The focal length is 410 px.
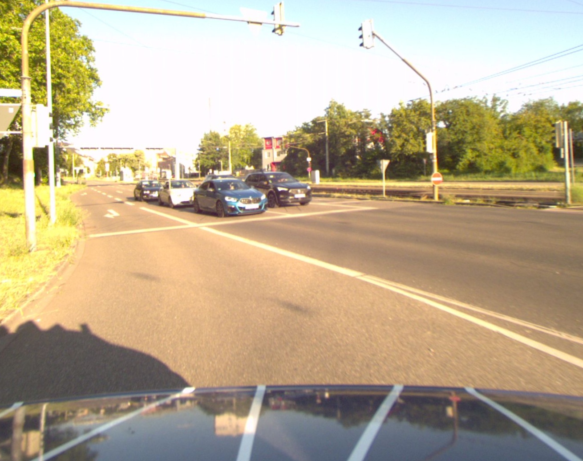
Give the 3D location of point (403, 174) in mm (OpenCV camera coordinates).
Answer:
(15608, -8095, 58286)

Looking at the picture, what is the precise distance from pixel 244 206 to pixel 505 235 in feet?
25.1

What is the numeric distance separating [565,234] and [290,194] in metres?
9.91

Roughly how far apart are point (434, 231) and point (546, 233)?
8.17ft

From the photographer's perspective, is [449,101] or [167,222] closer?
[167,222]

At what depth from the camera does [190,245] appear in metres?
9.87

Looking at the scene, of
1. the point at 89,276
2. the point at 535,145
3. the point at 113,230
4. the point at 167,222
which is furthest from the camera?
the point at 535,145

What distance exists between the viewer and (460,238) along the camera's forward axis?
9852 mm

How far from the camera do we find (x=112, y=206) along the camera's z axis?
24.0 metres

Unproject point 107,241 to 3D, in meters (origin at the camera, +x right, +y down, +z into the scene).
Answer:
(-5.18, 0.28, 11.10)

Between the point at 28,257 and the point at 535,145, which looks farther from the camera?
the point at 535,145

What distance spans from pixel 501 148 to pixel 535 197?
4309cm

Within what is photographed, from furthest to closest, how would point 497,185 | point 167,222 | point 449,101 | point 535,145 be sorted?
point 535,145 > point 449,101 > point 497,185 > point 167,222

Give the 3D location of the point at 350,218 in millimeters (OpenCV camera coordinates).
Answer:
(1983, -483, 14298)

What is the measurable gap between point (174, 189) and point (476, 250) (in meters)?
16.0

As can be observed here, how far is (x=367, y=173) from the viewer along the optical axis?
63.8 m

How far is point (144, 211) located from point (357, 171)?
49416mm

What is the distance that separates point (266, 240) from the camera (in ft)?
34.0

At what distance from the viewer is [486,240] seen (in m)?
9.54

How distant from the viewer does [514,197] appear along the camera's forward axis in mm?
21143

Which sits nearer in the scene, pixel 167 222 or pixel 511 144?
pixel 167 222

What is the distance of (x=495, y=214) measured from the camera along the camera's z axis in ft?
46.8

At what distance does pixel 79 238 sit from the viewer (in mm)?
11042
